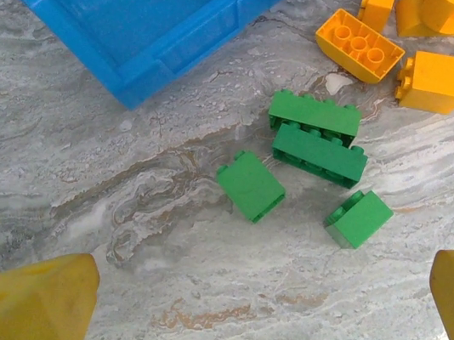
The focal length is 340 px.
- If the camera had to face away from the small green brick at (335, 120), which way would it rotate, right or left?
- Left
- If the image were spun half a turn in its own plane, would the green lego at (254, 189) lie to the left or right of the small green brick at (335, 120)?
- Right
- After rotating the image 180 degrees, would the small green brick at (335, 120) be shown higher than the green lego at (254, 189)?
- No
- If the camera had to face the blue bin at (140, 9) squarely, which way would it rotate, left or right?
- Left
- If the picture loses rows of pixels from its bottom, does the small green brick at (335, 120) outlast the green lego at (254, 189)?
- Yes
